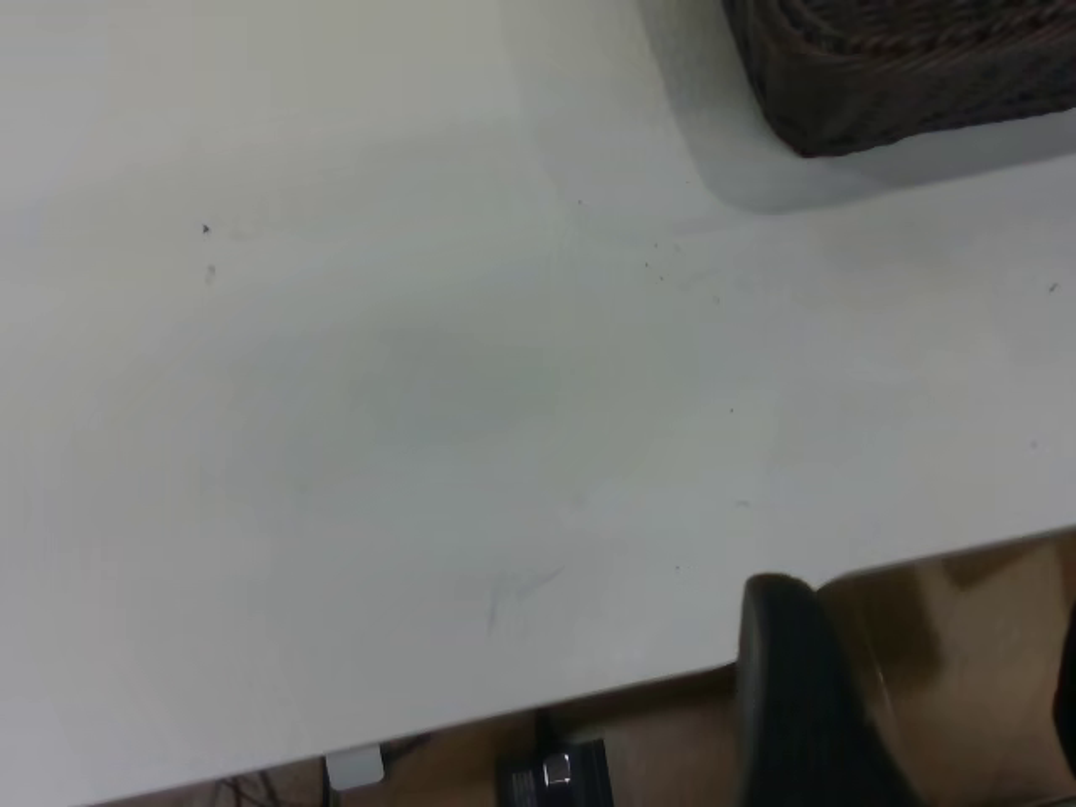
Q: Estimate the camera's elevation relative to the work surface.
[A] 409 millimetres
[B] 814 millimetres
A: [A] 409 millimetres
